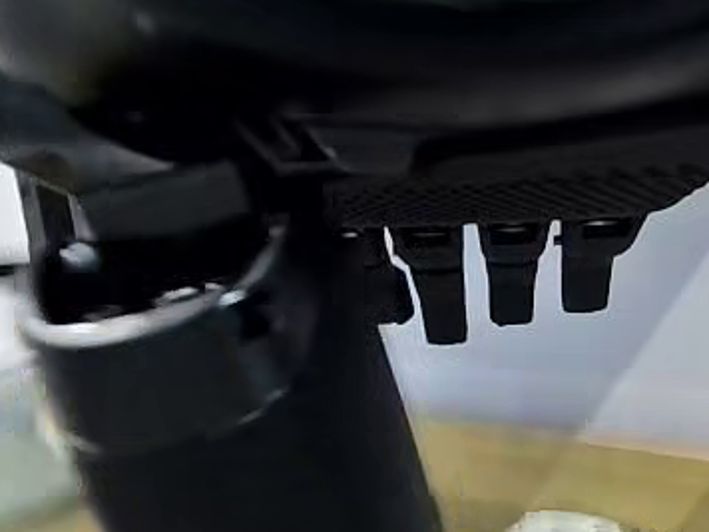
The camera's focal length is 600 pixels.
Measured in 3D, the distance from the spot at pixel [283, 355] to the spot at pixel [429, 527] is 0.036 meters.
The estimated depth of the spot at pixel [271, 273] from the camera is 0.064 meters.
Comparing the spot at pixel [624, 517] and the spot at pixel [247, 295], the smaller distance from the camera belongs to the spot at pixel [247, 295].
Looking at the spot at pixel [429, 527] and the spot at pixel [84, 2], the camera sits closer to the spot at pixel [84, 2].
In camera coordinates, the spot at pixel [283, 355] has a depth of 0.064 meters.
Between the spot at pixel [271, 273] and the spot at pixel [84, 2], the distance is 0.026 meters.
